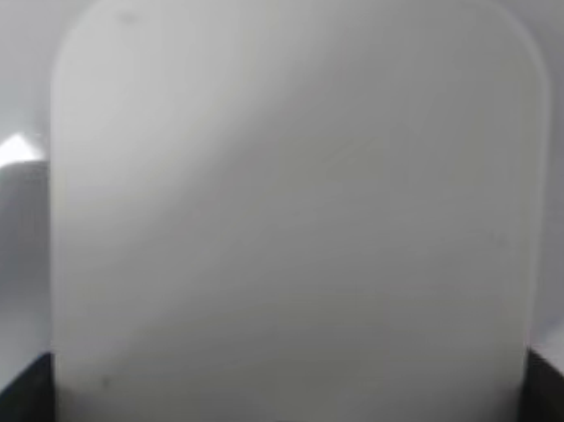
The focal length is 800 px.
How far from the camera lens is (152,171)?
0.328 ft

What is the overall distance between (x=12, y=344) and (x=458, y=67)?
0.091 meters

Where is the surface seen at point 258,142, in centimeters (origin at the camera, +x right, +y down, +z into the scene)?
(-0.3, -0.8, 9.9)

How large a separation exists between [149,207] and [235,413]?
0.029 metres

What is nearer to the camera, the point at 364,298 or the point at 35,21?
the point at 364,298

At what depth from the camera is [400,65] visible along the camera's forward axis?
9.9 centimetres

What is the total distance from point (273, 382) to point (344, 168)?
2.9 cm

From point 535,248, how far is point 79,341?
60 millimetres

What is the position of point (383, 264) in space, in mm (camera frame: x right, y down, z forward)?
(13, 7, 101)

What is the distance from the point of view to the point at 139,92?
99 millimetres

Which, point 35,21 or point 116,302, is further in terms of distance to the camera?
point 35,21

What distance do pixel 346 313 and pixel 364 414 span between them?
1.4 centimetres

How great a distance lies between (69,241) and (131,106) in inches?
0.74

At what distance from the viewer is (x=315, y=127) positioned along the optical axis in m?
0.099

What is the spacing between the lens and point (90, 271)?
4.00 inches

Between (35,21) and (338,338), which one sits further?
(35,21)

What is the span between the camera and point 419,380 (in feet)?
0.338

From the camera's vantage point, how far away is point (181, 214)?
0.101 meters

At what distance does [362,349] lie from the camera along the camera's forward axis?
103mm

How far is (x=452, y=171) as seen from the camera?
0.099 meters

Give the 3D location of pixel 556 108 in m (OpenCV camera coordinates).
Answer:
(0.049, -0.018, 0.144)
